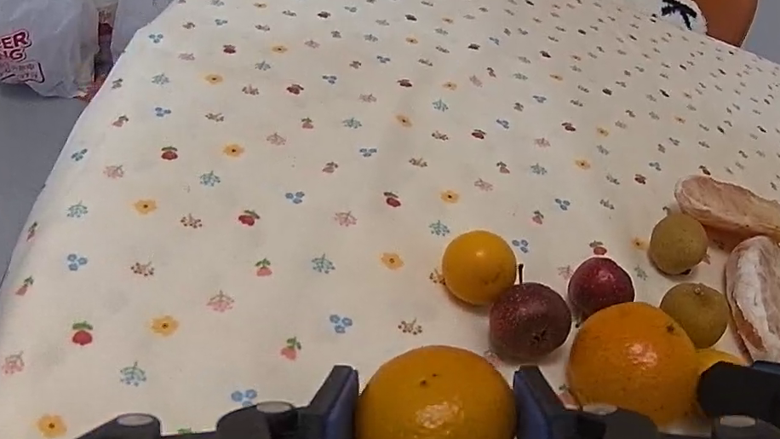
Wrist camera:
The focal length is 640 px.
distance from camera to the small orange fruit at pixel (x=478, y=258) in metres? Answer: around 0.21 meters
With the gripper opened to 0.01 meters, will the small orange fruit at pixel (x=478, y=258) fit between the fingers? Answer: no
